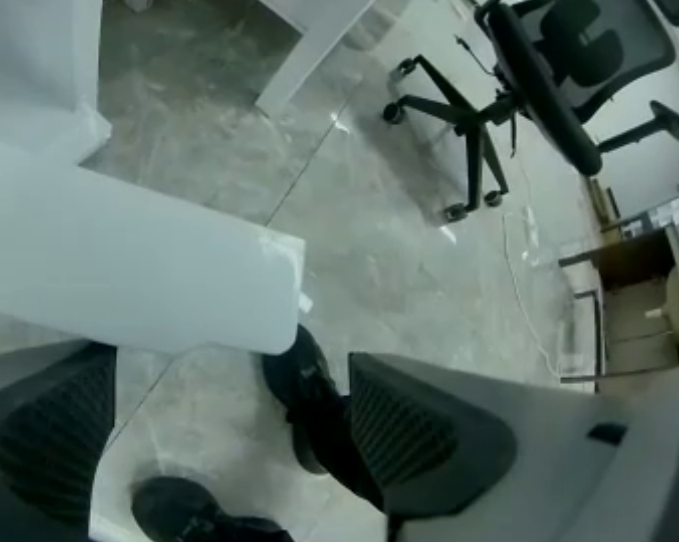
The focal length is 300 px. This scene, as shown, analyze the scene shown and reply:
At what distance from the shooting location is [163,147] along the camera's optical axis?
43.8 cm

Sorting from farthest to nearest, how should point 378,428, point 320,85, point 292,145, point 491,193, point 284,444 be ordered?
point 491,193 → point 320,85 → point 292,145 → point 284,444 → point 378,428

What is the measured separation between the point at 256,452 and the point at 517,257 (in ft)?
4.382

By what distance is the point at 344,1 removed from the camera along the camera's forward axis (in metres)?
0.385

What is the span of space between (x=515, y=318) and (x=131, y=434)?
1324mm

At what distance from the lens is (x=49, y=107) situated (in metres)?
0.249

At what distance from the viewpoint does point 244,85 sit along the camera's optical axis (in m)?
0.581

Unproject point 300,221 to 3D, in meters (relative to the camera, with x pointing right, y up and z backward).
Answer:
(-0.077, 0.099, -0.612)

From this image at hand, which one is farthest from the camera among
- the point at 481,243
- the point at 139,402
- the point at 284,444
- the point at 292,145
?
the point at 481,243

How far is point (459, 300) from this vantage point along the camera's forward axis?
95.8 cm

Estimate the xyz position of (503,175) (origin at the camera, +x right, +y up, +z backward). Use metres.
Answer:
(0.674, 0.353, -1.193)

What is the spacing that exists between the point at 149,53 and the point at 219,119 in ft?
0.715

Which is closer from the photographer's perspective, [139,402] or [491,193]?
[139,402]

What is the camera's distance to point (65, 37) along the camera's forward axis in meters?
0.173

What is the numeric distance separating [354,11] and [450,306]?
78.6 centimetres

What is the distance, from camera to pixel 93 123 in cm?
31.0

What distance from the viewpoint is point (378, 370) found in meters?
0.083

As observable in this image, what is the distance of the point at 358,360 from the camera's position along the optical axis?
0.095m

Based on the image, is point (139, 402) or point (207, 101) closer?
point (139, 402)

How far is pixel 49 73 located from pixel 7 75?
9.5 cm

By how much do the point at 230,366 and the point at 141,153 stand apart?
393 mm

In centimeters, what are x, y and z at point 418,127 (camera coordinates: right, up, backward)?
(30.8, 50.1, -105.2)

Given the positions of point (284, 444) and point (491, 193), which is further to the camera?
point (491, 193)
